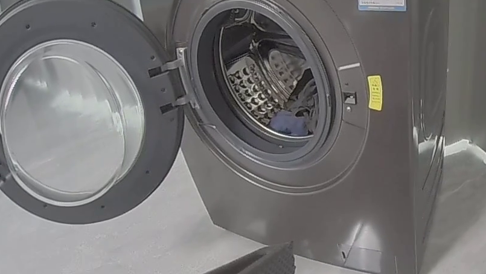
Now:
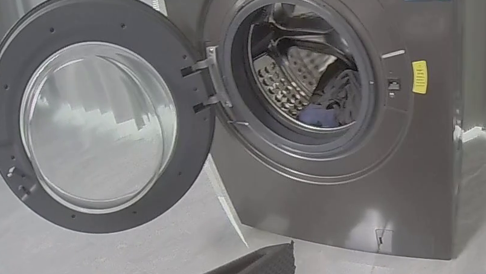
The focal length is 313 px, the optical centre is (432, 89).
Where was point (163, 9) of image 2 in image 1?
[137, 8]
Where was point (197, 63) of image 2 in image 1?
[166, 64]
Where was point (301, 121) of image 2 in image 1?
[270, 127]
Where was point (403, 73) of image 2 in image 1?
[359, 87]
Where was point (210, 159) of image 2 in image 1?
[181, 159]
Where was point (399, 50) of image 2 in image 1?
[354, 62]
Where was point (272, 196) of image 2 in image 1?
[246, 199]
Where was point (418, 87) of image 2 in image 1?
[374, 103]
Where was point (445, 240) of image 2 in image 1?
[409, 260]
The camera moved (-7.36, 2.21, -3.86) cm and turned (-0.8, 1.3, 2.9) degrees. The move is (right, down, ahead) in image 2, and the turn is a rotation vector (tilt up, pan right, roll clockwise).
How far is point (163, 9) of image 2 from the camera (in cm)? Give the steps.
Same point in image 1: (137, 8)
Lens distortion: too large to triangulate
Depth ≈ 51.3 cm
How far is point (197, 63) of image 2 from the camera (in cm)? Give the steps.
Same point in image 1: (166, 64)
Lens distortion: too large to triangulate
Depth ≈ 51.5 cm
